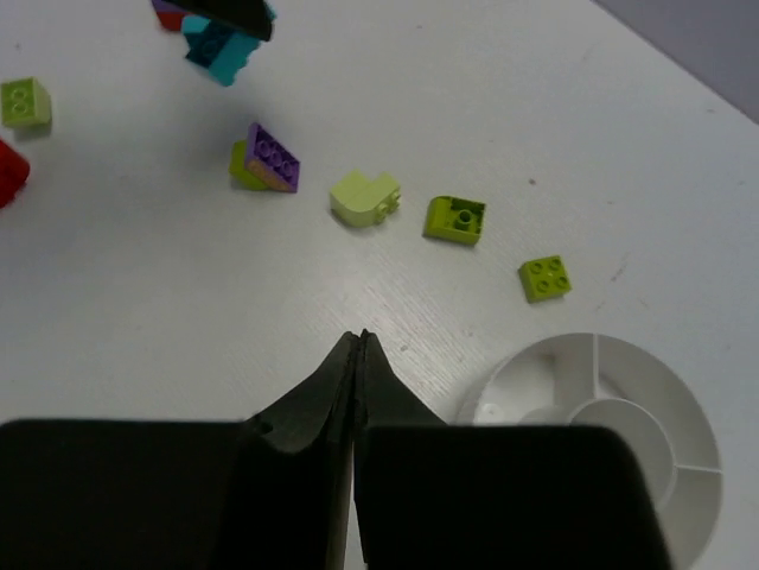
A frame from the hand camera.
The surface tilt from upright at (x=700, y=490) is 40 degrees.
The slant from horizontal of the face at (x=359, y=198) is 6 degrees.
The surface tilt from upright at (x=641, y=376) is 11 degrees.
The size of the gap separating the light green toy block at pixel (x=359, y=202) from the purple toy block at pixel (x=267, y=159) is 4 cm.
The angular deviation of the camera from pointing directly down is 18 degrees.
